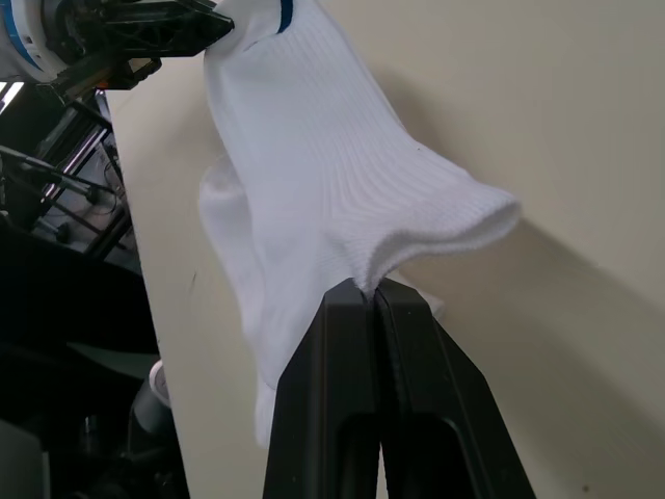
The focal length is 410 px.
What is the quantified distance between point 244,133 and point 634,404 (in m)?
0.18

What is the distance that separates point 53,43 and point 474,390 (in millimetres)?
282

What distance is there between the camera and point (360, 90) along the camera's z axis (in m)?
0.16

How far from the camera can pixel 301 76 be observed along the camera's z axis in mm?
177

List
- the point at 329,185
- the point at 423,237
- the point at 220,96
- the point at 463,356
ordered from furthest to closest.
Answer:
the point at 220,96 → the point at 329,185 → the point at 423,237 → the point at 463,356

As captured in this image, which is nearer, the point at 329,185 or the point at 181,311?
the point at 329,185

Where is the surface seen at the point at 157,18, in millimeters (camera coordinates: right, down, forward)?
(-91, -119, 208)

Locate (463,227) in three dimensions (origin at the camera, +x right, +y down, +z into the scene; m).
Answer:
(0.030, -0.004, 0.093)

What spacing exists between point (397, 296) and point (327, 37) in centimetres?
13.8

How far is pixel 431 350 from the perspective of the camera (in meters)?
0.07

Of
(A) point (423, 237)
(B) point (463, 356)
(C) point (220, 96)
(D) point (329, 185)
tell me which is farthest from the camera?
(C) point (220, 96)

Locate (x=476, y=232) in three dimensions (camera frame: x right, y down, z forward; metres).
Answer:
(0.034, -0.003, 0.095)

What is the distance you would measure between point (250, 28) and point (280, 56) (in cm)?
2.6

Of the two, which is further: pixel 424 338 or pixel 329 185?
pixel 329 185

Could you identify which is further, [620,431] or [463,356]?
[620,431]

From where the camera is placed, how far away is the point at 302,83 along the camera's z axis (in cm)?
17.7

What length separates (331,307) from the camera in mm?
74

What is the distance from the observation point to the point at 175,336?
26.3 centimetres

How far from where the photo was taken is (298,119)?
17.4 centimetres

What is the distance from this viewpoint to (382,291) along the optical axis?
8.1cm

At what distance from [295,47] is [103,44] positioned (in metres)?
0.12

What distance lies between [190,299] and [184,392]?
0.06m

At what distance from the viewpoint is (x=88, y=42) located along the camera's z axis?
0.22m
